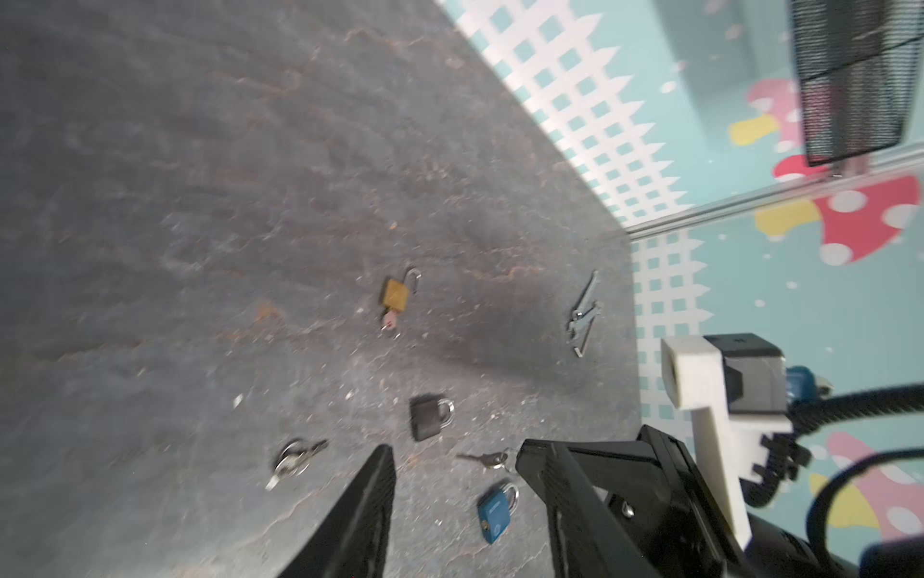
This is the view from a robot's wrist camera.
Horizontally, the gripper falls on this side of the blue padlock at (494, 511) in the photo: left
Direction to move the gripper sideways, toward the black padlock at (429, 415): left.
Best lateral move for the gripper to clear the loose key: left.
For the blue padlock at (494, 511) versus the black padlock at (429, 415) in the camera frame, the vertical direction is down.
